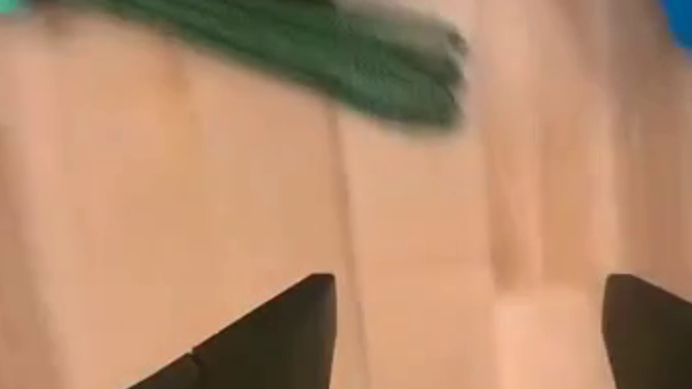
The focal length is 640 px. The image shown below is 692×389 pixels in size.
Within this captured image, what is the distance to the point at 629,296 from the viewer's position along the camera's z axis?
94 millimetres

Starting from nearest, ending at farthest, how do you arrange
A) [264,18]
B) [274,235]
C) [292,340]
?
1. [292,340]
2. [264,18]
3. [274,235]

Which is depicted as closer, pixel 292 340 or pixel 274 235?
pixel 292 340

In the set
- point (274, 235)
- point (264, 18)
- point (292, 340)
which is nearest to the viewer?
point (292, 340)

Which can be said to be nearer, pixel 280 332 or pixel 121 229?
pixel 280 332

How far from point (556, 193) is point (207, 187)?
11.0 cm

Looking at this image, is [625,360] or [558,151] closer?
[625,360]

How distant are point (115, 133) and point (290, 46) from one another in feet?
0.192

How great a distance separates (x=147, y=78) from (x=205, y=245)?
0.052 meters

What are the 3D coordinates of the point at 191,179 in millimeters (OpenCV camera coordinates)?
(-46, -5, 199)

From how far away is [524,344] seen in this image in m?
0.211

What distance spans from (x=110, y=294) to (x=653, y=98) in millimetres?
182

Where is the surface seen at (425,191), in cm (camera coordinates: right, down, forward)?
(2.5, -0.1, 20.3)

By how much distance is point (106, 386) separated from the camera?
207 millimetres

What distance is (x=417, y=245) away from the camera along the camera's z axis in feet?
0.673

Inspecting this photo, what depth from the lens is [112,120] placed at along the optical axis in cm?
19.6

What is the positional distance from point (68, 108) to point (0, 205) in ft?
0.114

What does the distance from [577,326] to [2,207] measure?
0.600 feet

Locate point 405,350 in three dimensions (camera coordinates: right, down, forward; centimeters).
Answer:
(2.0, 5.1, 21.0)

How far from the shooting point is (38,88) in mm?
194

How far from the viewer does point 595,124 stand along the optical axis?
0.203 metres

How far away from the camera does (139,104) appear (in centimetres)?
19.6

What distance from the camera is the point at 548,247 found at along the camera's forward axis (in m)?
0.207
